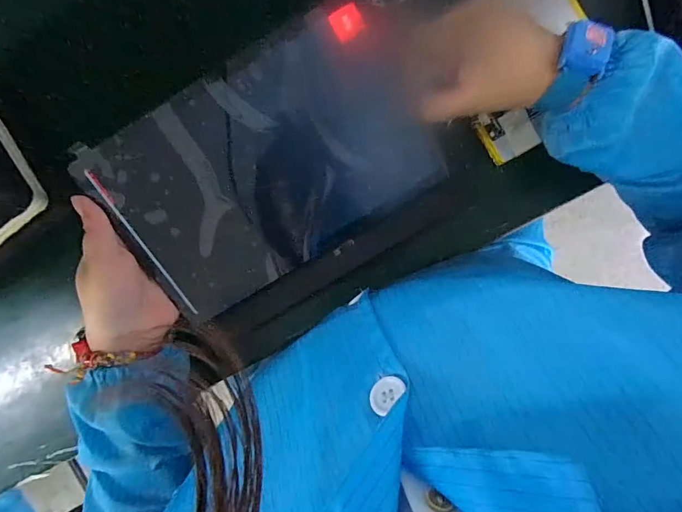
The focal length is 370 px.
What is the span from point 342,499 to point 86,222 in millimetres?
247

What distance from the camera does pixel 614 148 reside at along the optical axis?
252 mm

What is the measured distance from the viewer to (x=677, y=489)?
0.445ft

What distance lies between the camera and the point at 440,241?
12.87 inches

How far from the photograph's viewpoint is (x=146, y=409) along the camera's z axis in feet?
0.944

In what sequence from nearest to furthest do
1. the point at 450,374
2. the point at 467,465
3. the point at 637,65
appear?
the point at 467,465 → the point at 450,374 → the point at 637,65

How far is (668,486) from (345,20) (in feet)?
0.964

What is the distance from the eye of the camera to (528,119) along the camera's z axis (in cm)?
31.5

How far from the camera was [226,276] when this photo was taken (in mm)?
299

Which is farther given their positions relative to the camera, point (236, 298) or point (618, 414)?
point (236, 298)

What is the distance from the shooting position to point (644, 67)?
234 mm

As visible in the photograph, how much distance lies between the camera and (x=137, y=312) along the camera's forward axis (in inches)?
11.04

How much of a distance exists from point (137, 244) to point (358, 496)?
23.2cm

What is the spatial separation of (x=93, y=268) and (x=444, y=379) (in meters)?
0.243

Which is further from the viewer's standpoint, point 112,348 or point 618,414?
point 112,348

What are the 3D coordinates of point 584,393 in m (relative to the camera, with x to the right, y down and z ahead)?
(0.107, 0.060, 0.168)

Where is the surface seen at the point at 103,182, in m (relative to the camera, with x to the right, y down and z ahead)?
(-0.170, -0.053, 0.261)

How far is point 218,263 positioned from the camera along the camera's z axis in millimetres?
294

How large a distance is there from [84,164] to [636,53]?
1.236 ft

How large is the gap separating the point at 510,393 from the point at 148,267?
0.260 m

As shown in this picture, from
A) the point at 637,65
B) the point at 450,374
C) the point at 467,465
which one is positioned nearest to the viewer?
the point at 467,465

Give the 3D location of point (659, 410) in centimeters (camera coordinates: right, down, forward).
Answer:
(12.7, 6.2, 15.4)

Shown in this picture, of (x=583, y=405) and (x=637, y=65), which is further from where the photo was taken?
(x=637, y=65)
